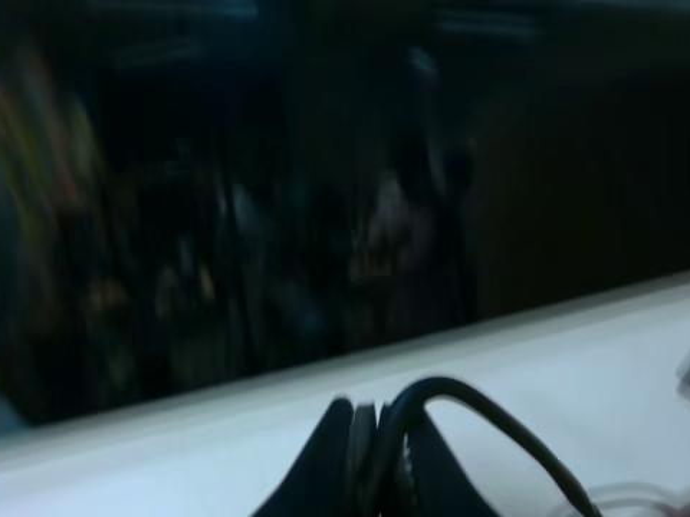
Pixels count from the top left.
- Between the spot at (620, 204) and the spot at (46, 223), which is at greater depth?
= spot at (620, 204)
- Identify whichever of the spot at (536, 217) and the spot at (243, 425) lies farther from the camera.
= spot at (536, 217)
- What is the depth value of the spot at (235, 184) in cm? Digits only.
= 139
